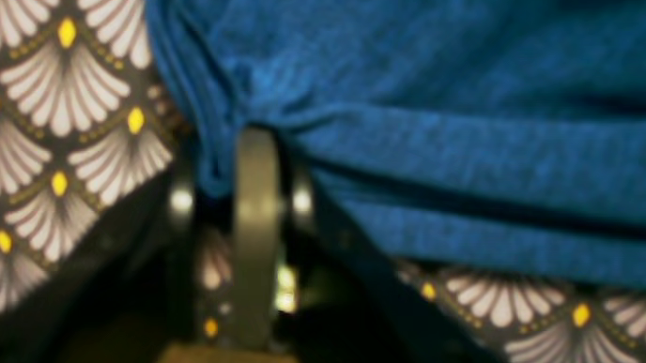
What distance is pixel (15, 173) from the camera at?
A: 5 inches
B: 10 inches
A
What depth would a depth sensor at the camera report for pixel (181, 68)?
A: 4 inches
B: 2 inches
A
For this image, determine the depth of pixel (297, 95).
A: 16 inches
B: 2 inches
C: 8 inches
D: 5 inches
D
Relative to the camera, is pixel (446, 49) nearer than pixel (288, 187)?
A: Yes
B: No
B
